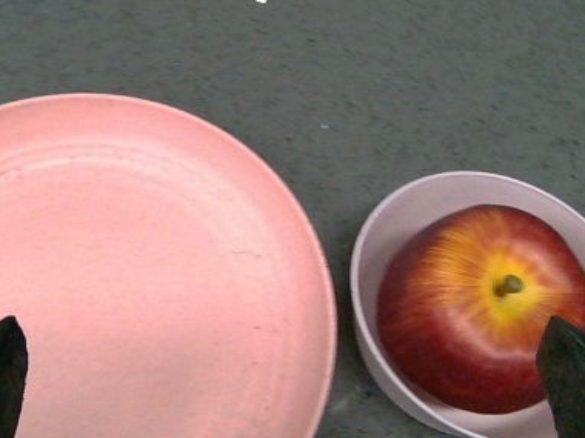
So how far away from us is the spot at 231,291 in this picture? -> That's 28.2 cm.
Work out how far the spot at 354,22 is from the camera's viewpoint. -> I'd estimate 40.2 cm.
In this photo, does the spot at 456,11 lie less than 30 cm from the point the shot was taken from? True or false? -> False
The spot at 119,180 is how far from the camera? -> Around 30.2 cm.
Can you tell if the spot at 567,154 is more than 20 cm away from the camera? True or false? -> True
